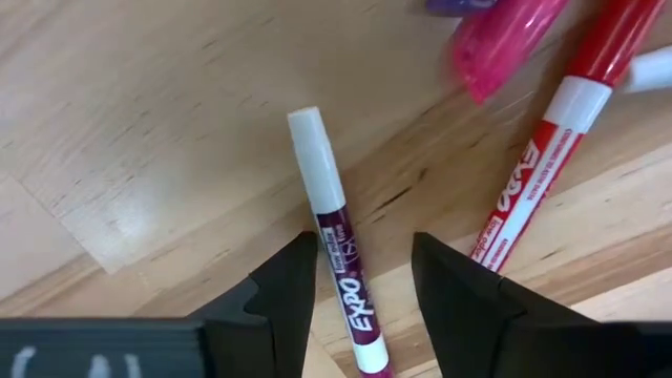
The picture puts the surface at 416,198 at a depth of 9.9 centimeters.
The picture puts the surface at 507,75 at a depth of 8.0 centimeters.
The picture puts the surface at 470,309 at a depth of 7.0 centimeters.
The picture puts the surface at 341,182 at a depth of 9.7 centimeters.
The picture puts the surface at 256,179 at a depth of 9.7 centimeters.
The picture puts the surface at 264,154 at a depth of 9.4 centimeters.
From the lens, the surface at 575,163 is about 9.4 centimeters away.
